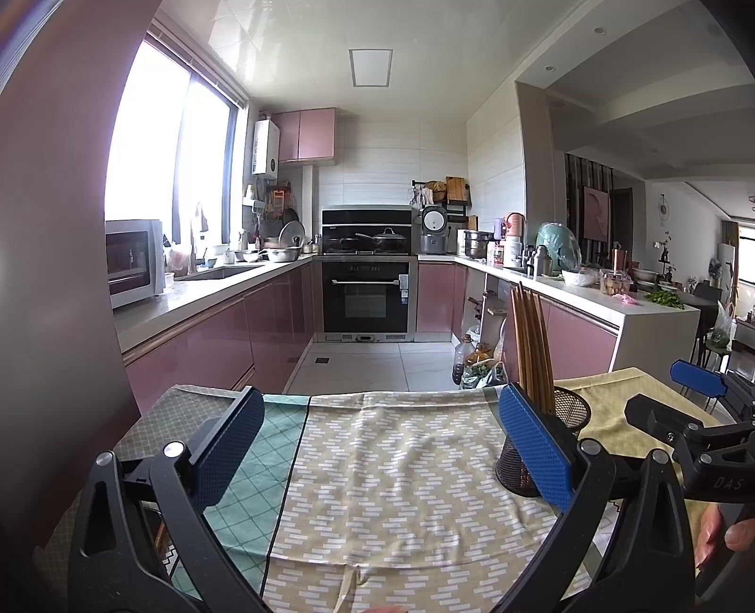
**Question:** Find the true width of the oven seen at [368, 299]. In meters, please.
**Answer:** 0.867

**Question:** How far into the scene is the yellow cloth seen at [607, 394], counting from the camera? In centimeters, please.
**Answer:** 39.2

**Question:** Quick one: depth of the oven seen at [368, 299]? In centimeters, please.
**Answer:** 257.6

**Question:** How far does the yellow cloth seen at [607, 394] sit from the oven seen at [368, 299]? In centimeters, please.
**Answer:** 225.6

